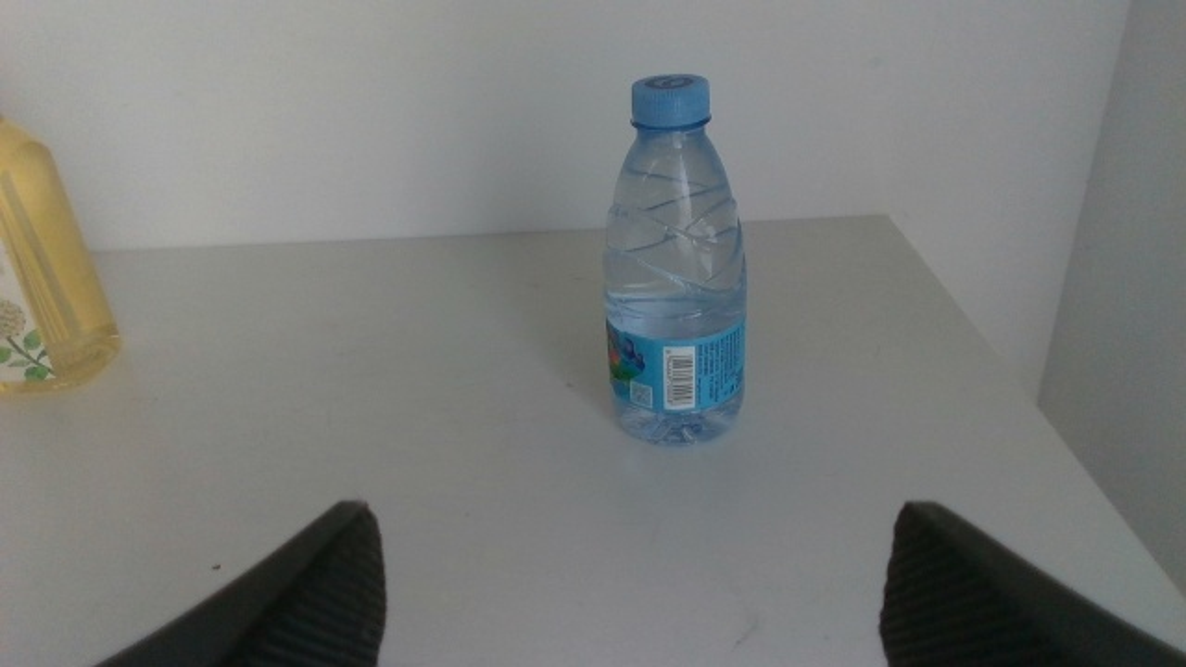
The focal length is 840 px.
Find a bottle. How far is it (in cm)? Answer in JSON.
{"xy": [673, 260], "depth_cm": 35.4}
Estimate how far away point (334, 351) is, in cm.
50.6
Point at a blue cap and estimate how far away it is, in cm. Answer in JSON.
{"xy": [669, 99], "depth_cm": 32.2}
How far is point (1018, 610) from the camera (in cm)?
8.5
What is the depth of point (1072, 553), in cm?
32.4
